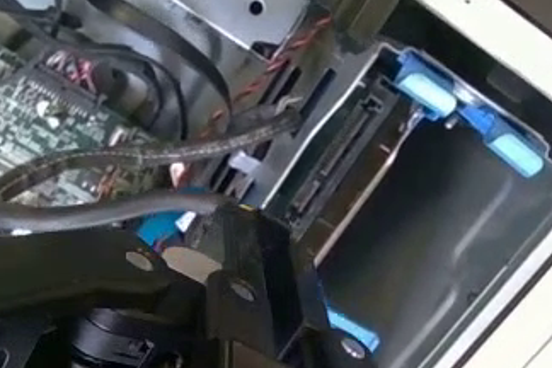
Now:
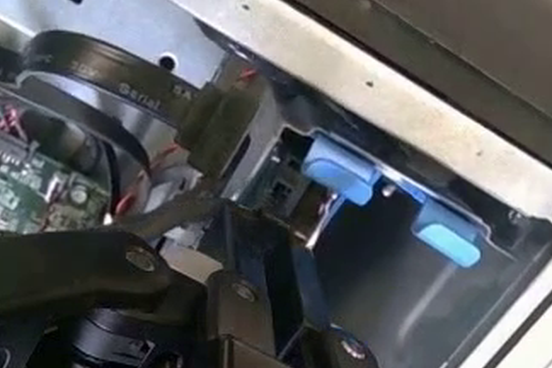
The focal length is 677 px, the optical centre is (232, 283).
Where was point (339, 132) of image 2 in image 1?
[430, 50]
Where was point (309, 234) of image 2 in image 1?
[392, 147]
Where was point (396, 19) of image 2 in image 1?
out of view
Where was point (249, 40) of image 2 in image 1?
out of view
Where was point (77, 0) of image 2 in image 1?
out of view
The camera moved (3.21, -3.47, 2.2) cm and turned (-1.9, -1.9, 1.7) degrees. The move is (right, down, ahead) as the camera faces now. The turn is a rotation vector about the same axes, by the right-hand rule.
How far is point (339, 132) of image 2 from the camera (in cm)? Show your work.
Match in image 1: (430, 50)
Lens distortion: small
With the camera's turn undone = (430, 50) rotated by (1.9, 1.9, -1.7) degrees = (450, 16)
Shift in y = 16 − 132 = -116 px
Pixels from centre = 16 − 283 = -267 px
Depth = (focal length × move down − pixels from centre × move ahead) / shift = (677 × (-3.47) − (-267) × 2.2) / (-116) = (-2349.19 − (-587.4)) / (-116) = -1761.79 / (-116) = 15.2 cm
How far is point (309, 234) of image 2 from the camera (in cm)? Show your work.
Match in image 1: (392, 147)
Lens distortion: small
With the camera's turn undone = (392, 147) rotated by (1.9, 1.9, -1.7) degrees = (413, 117)
Shift in y = 117 − 234 = -117 px
Pixels from centre = 117 − 283 = -166 px
Depth = (focal length × move down − pixels from centre × move ahead) / shift = (677 × (-3.47) − (-166) × 2.2) / (-117) = (-2349.19 − (-365.2)) / (-117) = -1983.99 / (-117) = 17.0 cm
